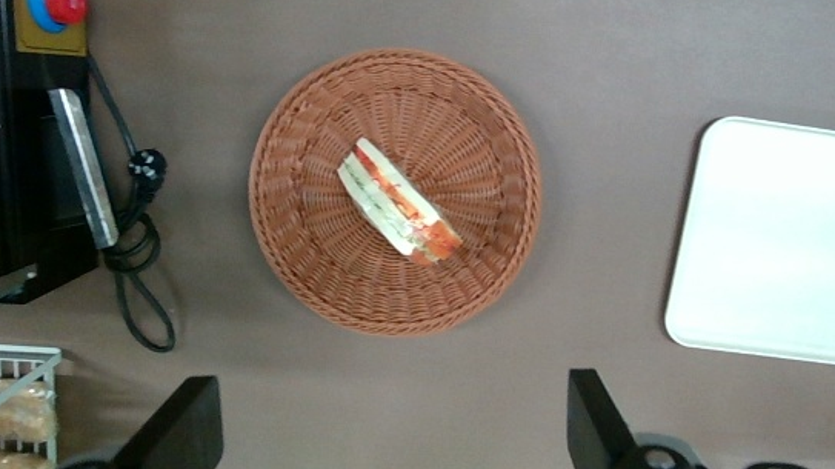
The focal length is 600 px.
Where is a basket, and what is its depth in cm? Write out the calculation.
Location: (439, 120)
Edge pixels: (249, 192), (540, 192)
Apparent span = 540 - 249 = 291 px
Physical span ≈ 29.1 cm
Distance = focal length × physical span / apparent span = 600 × 29.1 / 291 = 60.0 cm
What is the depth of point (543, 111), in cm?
64.1
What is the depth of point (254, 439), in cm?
69.7
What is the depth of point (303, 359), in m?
0.682
